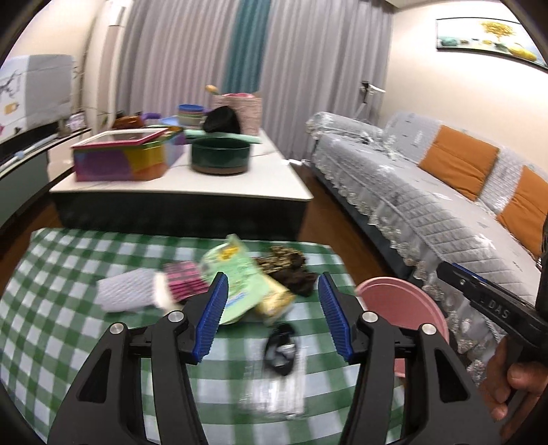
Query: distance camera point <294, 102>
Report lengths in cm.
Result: It's 187.9 centimetres away.
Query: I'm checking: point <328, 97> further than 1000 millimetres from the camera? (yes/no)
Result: yes
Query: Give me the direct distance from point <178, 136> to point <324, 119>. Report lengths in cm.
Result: Best guess: 143.6 centimetres.
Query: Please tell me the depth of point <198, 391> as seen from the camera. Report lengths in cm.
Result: 16.8 centimetres or so.
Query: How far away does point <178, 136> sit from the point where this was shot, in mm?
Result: It's 451 millimetres away.
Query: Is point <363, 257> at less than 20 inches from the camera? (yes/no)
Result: no
